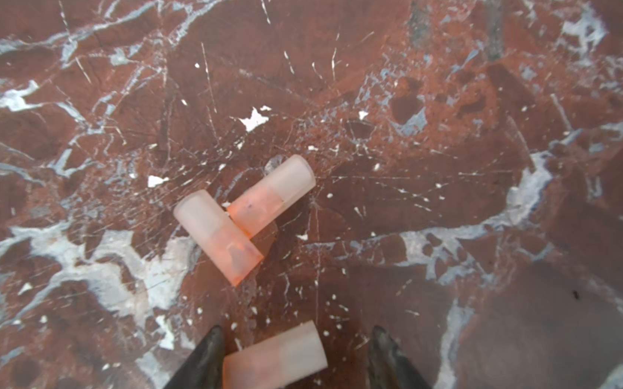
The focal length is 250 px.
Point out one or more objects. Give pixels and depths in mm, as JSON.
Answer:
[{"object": "pale pink pen cap", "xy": [274, 364], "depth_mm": 94}]

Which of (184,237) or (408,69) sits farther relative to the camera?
(408,69)

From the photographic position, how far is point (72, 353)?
89 mm

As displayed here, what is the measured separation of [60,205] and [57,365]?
57mm

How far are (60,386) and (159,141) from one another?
0.311 feet

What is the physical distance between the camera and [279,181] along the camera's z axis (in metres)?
0.10

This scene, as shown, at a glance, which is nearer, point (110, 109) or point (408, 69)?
point (110, 109)

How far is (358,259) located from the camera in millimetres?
110

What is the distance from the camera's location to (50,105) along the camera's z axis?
0.10 metres

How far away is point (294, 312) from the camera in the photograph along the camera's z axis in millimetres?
103

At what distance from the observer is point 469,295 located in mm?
114

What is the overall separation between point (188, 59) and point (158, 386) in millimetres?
131

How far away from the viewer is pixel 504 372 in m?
0.11

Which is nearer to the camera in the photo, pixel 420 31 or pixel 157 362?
pixel 157 362

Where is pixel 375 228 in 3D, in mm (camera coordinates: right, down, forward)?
(28, 14, 114)

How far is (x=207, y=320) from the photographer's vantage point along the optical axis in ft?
0.32

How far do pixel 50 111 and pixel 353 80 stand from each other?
0.14 metres

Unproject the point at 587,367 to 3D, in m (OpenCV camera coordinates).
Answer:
(0.116, 0.069, 0.115)
